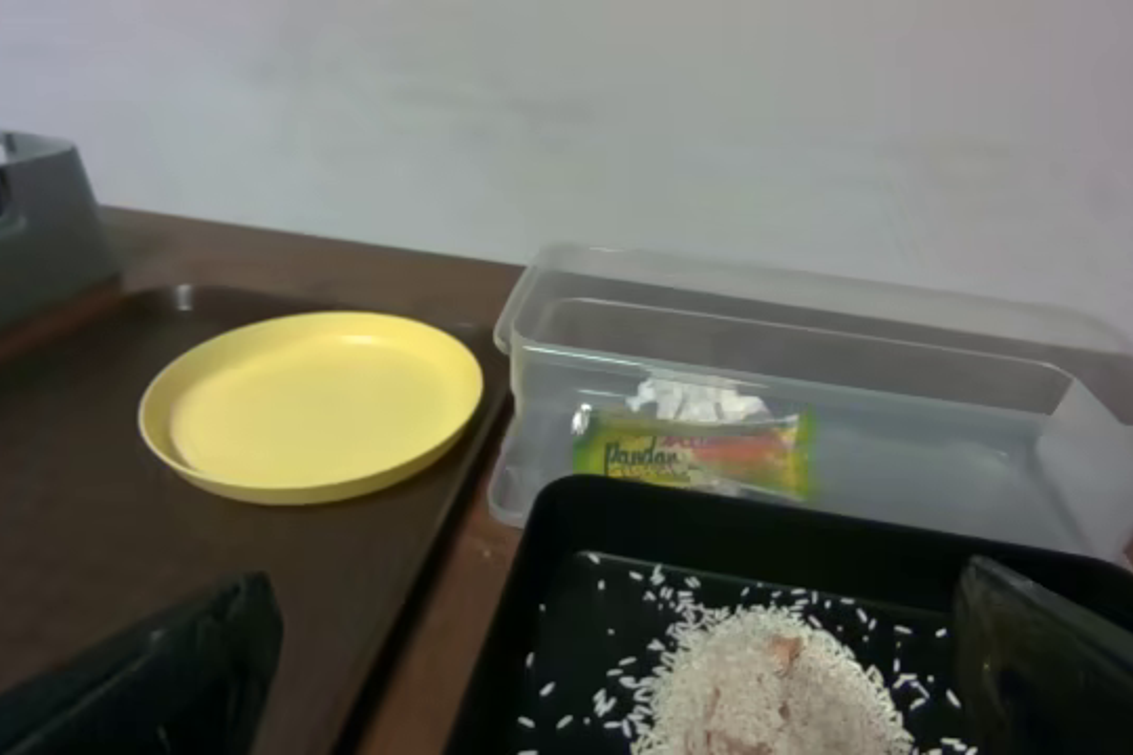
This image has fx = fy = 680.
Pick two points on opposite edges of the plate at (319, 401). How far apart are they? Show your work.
True span ≈ 17.7 cm
Edge pixels: (141, 408), (475, 408)
Apparent span = 475 − 141 = 334 px
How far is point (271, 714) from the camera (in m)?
0.24
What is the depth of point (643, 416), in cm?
35.8
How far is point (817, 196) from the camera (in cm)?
54.7
